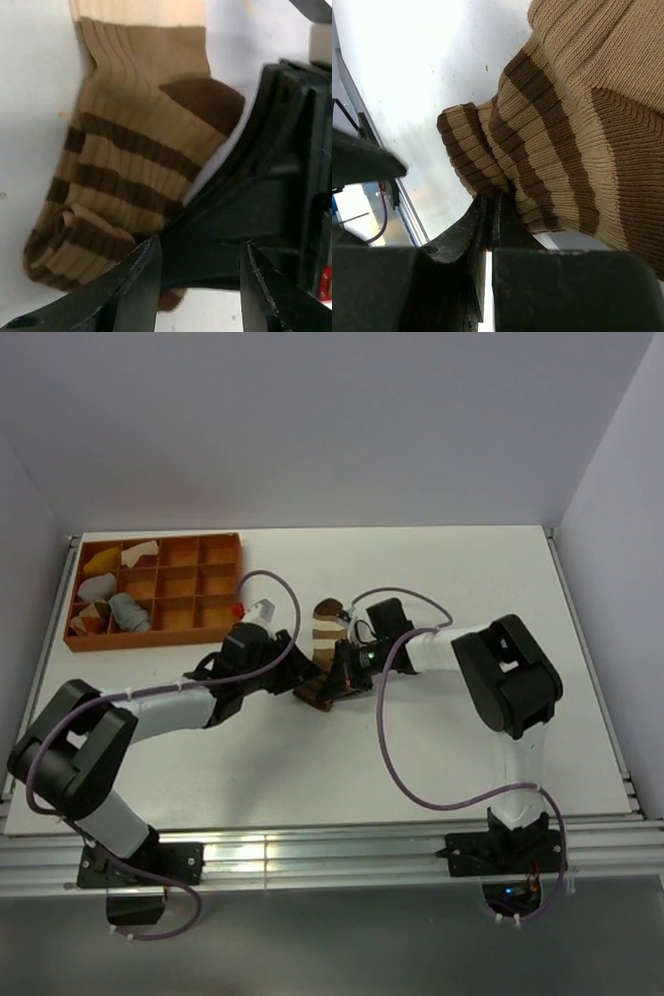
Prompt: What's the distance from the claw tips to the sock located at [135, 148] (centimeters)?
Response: 7.3

